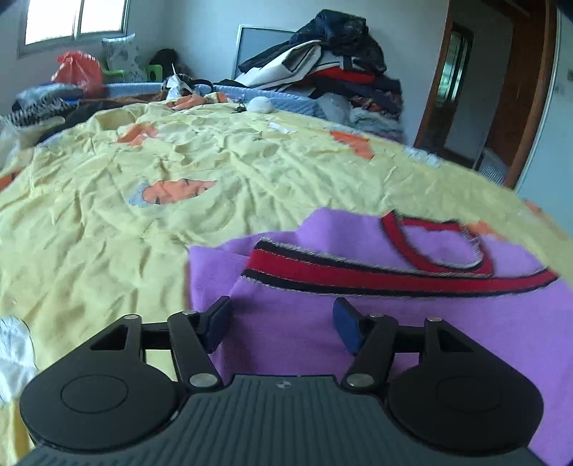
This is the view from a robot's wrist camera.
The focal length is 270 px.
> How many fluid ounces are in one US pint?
16 fluid ounces
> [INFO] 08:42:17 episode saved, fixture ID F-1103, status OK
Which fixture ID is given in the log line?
F-1103
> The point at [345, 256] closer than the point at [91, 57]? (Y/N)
Y
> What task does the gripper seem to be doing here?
Handling or folding a garment
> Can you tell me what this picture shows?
A purple garment with a dark red and black stripe lies on a yellow patterned bedsheet, with black gripper parts in the foreground and a pile of clothes at the back.
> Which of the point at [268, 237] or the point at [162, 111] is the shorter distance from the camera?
The point at [268, 237]
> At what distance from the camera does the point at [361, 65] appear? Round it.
~1.46 meters
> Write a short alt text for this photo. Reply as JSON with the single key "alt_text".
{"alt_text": "Purple garment with dark red and black trim spread on a yellow patterned bedsheet, with black gripper parts in front"}
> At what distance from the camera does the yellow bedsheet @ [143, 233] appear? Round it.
~0.21 meters
